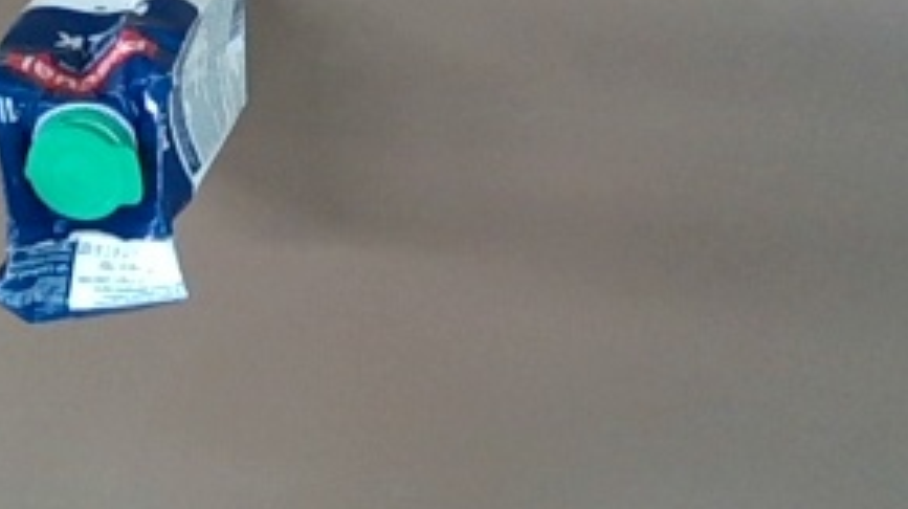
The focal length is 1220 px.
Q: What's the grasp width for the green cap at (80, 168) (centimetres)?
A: 3.4 cm
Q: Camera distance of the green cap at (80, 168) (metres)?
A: 0.351 m
